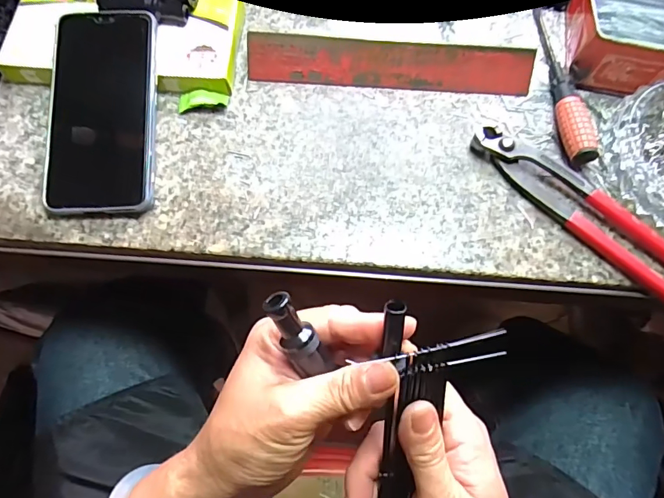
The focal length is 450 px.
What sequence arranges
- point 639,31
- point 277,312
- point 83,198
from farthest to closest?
1. point 639,31
2. point 83,198
3. point 277,312

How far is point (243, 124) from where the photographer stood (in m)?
0.359

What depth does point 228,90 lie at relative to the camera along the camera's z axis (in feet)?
1.191

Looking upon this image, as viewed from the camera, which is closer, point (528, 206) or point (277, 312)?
point (277, 312)

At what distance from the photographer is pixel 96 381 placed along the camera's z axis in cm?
40.1

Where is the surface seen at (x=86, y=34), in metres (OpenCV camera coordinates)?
(-0.187, -0.164, 0.347)

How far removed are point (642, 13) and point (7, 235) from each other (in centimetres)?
51.8

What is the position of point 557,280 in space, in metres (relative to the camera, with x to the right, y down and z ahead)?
(0.161, 0.023, 0.318)

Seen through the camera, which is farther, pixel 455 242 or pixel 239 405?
pixel 455 242

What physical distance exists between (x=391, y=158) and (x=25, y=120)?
0.950 ft

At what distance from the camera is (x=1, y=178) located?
1.116 ft

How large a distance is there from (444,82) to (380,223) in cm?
13.8

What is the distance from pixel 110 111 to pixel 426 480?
32.0cm

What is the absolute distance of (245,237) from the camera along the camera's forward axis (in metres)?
0.324

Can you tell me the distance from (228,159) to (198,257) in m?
0.081

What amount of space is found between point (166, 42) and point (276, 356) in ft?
0.915

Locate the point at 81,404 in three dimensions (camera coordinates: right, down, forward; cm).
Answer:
(-21.7, 13.5, 39.3)

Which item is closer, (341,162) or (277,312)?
(277,312)

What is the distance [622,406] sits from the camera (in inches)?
16.17

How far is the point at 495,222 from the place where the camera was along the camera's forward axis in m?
0.331

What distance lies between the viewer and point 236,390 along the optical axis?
219 millimetres

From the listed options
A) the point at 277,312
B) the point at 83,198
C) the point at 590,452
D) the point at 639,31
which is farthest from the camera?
the point at 590,452

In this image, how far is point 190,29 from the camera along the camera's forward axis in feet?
1.211
